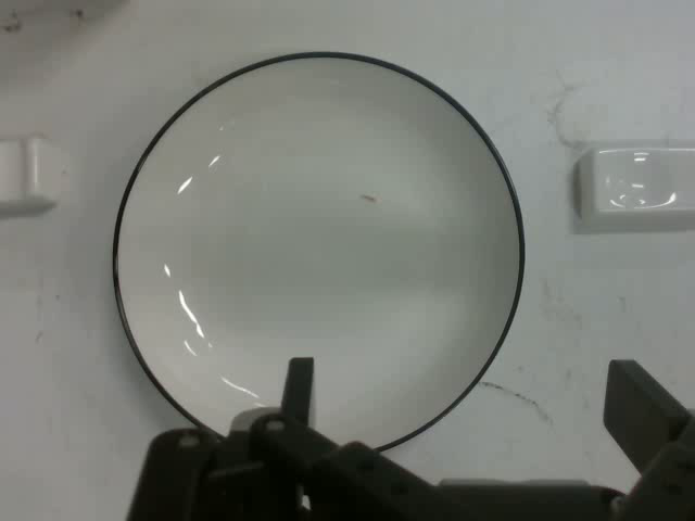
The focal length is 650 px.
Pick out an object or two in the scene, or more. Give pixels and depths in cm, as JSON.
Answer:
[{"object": "bowl", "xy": [315, 238], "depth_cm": 31.8}]

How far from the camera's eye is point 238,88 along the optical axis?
307mm

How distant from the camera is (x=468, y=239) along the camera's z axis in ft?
1.013

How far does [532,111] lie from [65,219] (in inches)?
9.36

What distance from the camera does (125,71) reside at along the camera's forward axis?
0.341 m

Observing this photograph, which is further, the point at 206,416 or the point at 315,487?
the point at 206,416

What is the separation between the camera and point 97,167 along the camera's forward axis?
33.5 cm

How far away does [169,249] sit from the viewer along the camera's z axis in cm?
31.6

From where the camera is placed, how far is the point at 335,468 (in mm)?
108

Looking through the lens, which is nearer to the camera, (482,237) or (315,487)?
(315,487)

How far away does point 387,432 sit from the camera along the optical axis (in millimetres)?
300

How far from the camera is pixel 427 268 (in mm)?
312

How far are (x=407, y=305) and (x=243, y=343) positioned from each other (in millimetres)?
81

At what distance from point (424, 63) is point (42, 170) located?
0.643 ft

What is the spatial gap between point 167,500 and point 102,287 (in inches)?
9.63

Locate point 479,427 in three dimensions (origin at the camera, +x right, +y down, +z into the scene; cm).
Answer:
(6.1, 7.8, 30.5)

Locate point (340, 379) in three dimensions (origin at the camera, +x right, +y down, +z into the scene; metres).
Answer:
(-0.004, 0.057, 0.310)
